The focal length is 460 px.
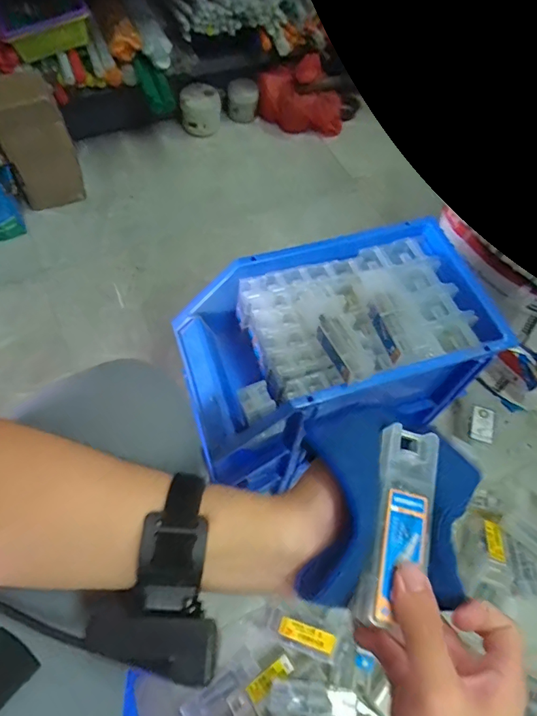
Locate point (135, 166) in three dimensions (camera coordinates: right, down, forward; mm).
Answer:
(-325, -469, 1122)

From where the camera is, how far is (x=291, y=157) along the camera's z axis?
1.182 meters

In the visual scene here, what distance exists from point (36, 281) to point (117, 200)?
27.3cm

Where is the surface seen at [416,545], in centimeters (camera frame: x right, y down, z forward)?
(8.6, 10.8, 26.5)

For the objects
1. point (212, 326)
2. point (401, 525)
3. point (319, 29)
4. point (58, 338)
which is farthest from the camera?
point (319, 29)

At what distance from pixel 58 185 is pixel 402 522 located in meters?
1.058

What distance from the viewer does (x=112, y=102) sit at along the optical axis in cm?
106.3

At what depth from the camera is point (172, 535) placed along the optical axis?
25.4 cm

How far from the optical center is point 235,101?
1145 mm

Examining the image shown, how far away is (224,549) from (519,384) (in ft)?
2.446

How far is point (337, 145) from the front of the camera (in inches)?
45.96

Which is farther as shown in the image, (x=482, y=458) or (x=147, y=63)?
(x=147, y=63)

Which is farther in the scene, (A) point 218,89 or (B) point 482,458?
(A) point 218,89

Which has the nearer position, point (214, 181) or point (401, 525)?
point (401, 525)

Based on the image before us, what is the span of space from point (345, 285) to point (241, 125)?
2.785ft

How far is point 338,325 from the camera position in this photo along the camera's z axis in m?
0.485

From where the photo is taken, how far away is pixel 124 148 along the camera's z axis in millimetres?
1134

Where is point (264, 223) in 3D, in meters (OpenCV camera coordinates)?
(-0.011, -0.341, 1.160)

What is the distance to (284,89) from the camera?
3.707ft

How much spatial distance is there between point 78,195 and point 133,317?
0.338 meters

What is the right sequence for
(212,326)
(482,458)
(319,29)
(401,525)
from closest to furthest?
(401,525) → (212,326) → (482,458) → (319,29)

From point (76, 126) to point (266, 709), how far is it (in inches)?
47.65

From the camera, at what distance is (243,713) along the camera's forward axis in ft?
2.089
